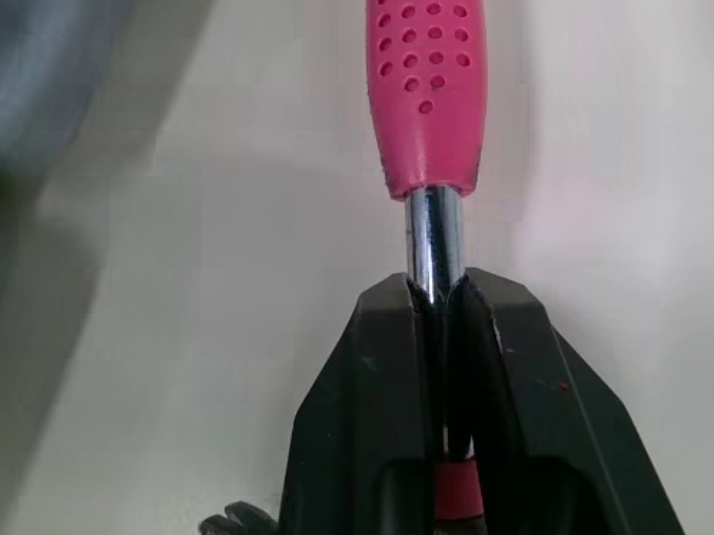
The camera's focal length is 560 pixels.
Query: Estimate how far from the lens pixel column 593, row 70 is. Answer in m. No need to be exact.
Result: 0.13 metres
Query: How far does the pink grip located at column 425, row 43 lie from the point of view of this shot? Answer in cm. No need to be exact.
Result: 10 centimetres
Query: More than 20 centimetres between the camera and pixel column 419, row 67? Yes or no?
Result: no
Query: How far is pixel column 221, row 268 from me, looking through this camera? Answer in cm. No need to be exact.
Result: 12 centimetres
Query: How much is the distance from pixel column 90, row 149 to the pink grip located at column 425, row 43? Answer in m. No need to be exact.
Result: 0.08 metres
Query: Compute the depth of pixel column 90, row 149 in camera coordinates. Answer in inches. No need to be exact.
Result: 5 inches
